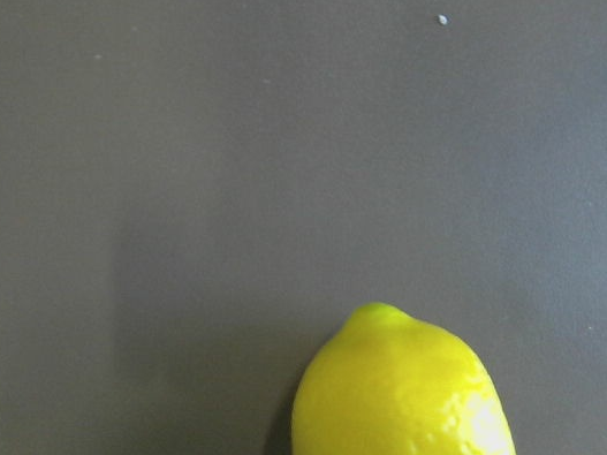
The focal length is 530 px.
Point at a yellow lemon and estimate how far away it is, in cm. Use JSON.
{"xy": [395, 399], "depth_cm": 13.0}
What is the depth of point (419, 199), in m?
0.187
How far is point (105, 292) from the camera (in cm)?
17.8
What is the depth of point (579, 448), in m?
0.192
